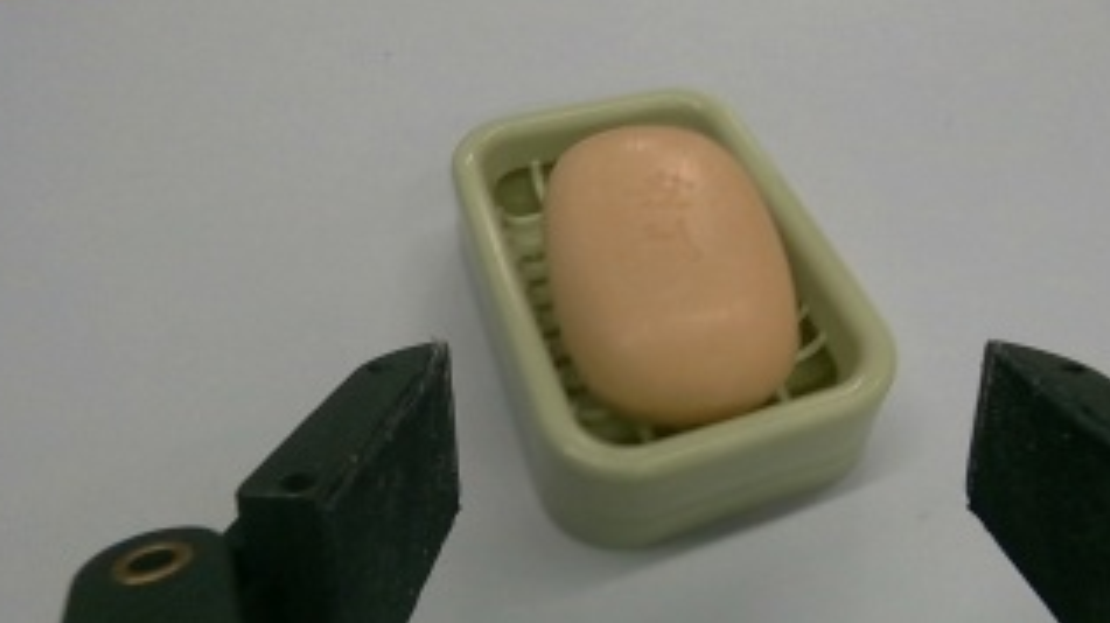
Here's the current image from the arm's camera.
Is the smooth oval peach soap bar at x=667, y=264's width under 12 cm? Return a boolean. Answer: true
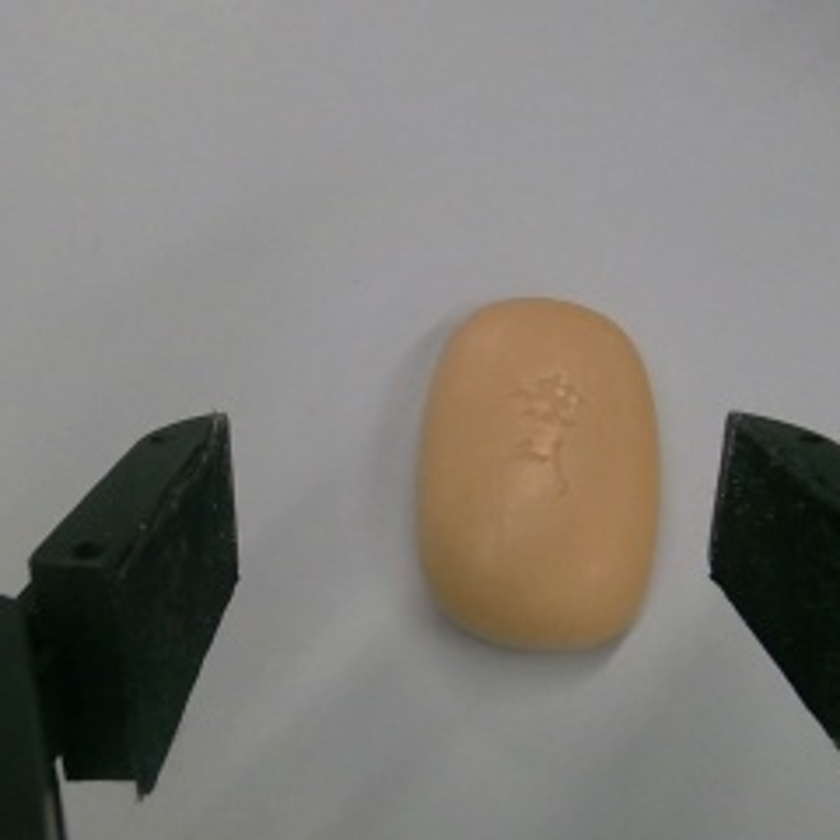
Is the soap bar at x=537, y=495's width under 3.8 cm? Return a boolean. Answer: false
